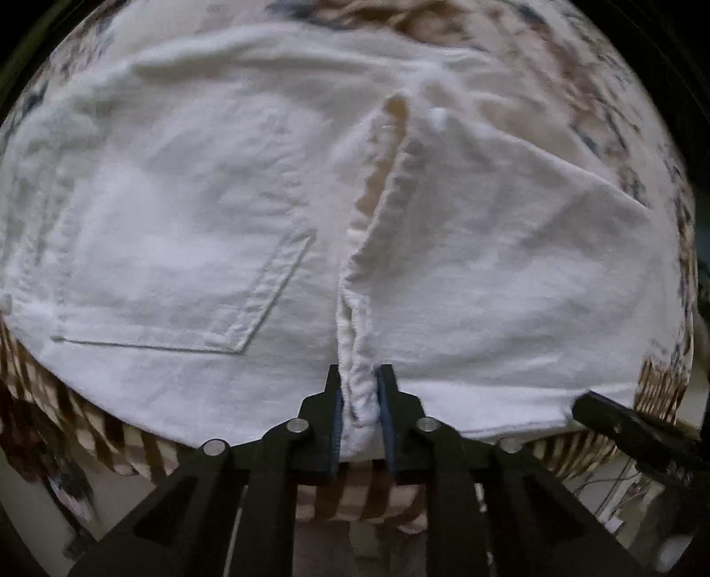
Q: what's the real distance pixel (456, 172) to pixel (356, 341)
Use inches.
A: 3.7
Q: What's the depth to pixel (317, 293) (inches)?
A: 4.5
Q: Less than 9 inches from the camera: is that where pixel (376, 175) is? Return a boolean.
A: true
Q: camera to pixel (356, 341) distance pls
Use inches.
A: 4.3
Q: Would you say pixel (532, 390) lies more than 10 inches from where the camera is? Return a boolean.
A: false
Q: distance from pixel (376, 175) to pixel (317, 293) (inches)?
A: 2.3
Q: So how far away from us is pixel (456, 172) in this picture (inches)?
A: 4.7
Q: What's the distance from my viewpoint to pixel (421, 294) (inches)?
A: 4.8
